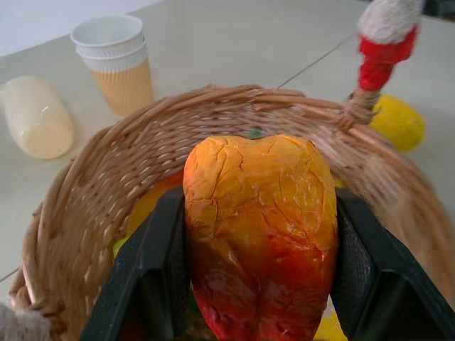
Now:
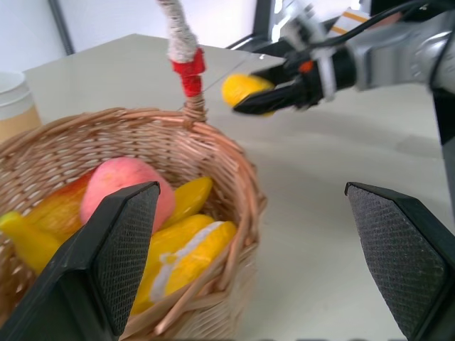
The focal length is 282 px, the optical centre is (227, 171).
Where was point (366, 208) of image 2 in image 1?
on the gripper
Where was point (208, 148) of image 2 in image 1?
[360, 157]
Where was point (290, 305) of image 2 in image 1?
out of view
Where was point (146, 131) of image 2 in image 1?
[278, 117]
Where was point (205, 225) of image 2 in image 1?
hidden
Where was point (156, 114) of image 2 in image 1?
[300, 100]
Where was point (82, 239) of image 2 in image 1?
on the gripper
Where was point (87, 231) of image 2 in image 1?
on the gripper
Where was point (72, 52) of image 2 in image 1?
out of view
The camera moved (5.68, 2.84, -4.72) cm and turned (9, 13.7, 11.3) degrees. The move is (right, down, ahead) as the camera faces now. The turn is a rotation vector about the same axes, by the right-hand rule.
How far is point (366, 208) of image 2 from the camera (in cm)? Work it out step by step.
In image 1: it moves with the camera, so can't triangulate
Depth by eye ≈ 9.0 cm
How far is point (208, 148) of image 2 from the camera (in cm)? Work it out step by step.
In image 1: (360, 157)
Lens distortion: small
Without the rotation = (360, 157) rotated by (-9, -13.7, -11.3) degrees = (284, 183)
Disparity in x = 284 - 208 = 76 px
Pixels from centre = 284 - 227 = 57 px
Depth = (focal length · move right - pixels from centre · move ahead) / disparity = (282 · 5.68 - 57 · (-4.72)) / 76 = (1601.76 - (-269.04)) / 76 = 1870.8 / 76 = 24.6 cm
